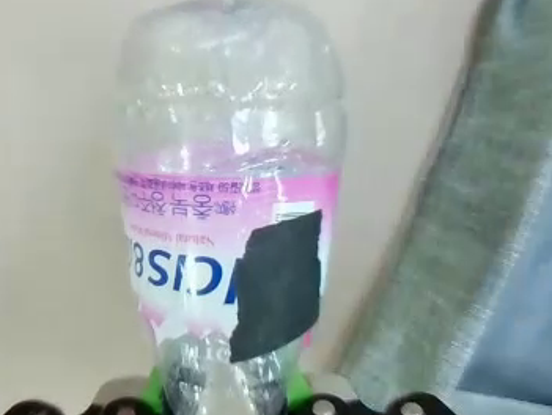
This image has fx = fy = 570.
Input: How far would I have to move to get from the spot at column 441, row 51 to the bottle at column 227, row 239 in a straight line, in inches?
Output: 8.0 in
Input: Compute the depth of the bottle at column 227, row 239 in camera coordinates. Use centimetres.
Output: 10.6 cm
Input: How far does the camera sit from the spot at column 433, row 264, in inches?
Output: 10.1 in
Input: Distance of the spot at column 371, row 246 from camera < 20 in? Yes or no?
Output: yes
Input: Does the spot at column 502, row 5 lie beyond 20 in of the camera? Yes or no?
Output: no
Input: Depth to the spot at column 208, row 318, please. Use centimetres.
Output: 11.0 cm
